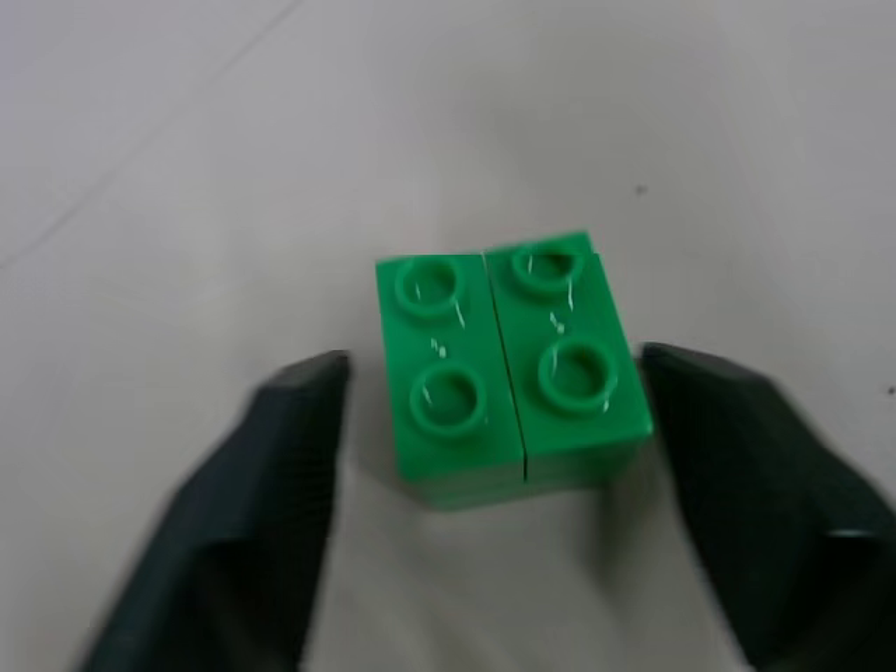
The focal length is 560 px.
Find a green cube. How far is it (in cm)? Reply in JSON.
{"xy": [458, 444], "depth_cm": 7.9}
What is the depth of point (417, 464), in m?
0.08
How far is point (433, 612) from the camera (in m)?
0.09
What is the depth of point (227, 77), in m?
0.16
